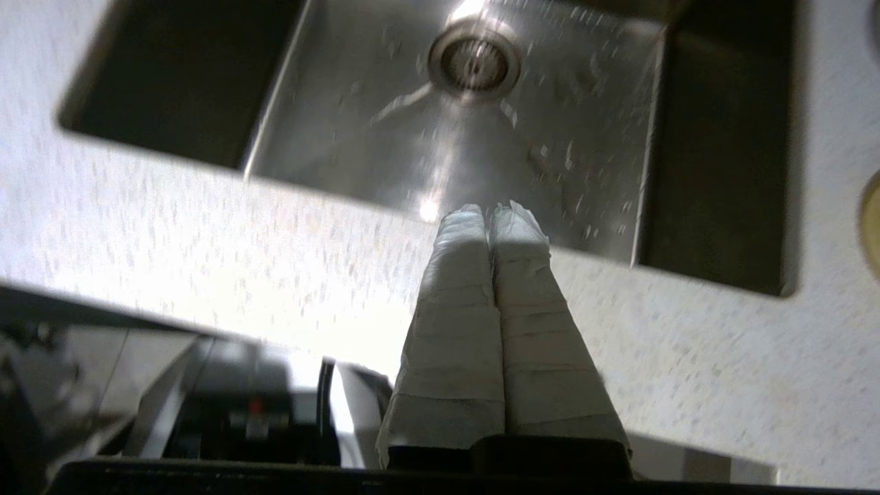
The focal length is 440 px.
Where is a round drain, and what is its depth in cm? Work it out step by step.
Position in the image: (471, 59)
Edges: (437, 39), (512, 87)
Size in pixels = √((512 - 437)² + (87 - 39)²) = 89 px
True size ≈ 11.7 cm
Distance from the camera = focal length × true size / size in pixels = 440 × 11.7 / 89 = 57.8 cm
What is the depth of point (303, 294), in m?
0.270
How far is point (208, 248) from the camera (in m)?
0.275
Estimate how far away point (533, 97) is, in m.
0.555
